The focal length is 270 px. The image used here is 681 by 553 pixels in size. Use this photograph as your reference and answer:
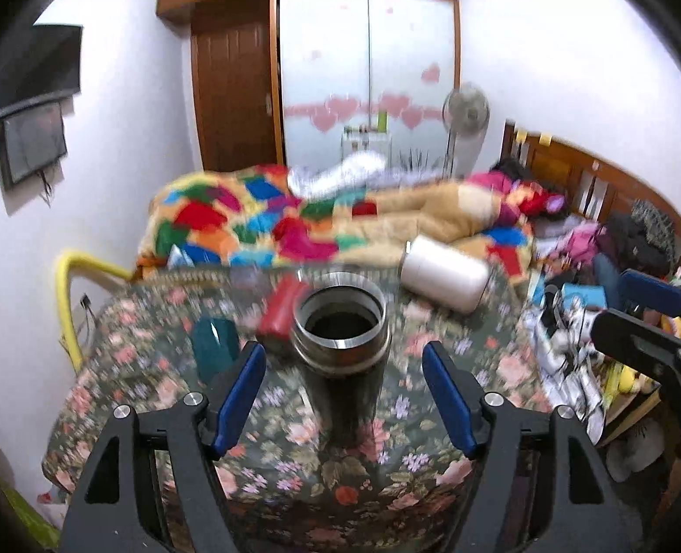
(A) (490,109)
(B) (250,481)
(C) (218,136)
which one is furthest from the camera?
(C) (218,136)

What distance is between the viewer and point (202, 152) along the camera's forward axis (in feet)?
7.786

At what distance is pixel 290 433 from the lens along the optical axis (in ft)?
0.887

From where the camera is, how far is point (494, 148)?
5.133ft

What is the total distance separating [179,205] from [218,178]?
0.270 m

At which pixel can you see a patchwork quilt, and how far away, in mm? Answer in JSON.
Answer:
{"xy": [274, 218], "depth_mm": 860}

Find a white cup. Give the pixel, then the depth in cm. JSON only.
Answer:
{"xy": [444, 279], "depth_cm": 38.2}

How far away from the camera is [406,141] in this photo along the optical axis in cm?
203.6

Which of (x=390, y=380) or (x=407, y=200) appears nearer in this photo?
(x=390, y=380)

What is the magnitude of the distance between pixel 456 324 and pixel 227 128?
281.0cm

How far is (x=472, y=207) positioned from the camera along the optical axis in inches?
28.67

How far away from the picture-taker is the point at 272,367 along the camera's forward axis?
1.129ft

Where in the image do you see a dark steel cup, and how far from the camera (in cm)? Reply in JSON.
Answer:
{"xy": [341, 344], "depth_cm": 13.4}

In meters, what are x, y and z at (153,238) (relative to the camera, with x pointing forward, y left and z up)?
(0.727, 0.621, 0.124)

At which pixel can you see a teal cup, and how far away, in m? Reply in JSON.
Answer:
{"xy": [212, 349], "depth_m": 0.298}

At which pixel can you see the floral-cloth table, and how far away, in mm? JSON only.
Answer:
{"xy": [299, 466], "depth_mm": 240}

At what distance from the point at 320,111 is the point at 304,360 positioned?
2.186m

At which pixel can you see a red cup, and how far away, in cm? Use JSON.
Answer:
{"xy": [281, 313], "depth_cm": 34.7}

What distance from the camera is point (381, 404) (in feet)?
0.981

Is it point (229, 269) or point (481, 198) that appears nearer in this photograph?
point (229, 269)

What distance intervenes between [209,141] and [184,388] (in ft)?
9.183

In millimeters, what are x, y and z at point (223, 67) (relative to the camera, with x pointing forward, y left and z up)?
(1861, 1167, 2065)

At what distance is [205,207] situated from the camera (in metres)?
0.762
